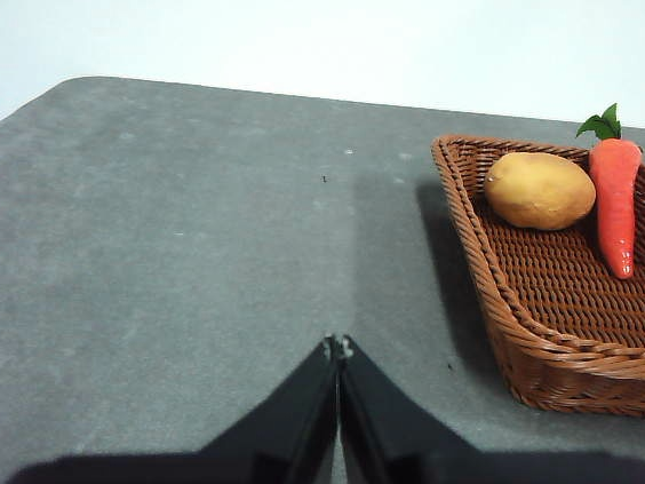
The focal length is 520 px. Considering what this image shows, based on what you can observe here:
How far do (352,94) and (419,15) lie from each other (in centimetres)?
13.2

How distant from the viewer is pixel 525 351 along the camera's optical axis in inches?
9.37

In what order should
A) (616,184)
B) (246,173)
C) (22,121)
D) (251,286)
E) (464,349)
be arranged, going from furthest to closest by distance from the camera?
(22,121)
(246,173)
(616,184)
(251,286)
(464,349)

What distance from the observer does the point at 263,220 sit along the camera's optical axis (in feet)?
1.397

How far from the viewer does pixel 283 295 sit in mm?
343

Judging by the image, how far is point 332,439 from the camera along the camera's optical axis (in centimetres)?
11.7

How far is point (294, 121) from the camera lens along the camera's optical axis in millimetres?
641

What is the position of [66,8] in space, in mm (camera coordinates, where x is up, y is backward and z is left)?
(298, -678, 325)

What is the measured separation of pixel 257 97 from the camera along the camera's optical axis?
70.8 cm

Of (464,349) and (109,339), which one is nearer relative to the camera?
(109,339)

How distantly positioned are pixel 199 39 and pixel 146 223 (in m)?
0.388

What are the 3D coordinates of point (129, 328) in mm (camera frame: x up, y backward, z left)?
(-50, -304, 111)

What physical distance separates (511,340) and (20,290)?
28.6 centimetres

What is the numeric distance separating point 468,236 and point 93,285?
238 mm

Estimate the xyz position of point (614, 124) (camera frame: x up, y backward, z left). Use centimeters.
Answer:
(10.3, -45.0, -25.5)

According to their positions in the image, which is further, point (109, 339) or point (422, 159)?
point (422, 159)

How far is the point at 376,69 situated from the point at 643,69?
37.1 cm

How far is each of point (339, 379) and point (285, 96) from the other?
0.658m

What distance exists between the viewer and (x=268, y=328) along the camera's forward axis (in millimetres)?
314

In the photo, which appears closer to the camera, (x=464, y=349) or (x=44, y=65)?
(x=464, y=349)

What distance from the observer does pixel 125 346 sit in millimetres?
292

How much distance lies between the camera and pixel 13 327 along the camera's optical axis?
0.297 metres

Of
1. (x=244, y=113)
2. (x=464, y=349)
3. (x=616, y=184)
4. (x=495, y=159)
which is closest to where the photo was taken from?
(x=464, y=349)
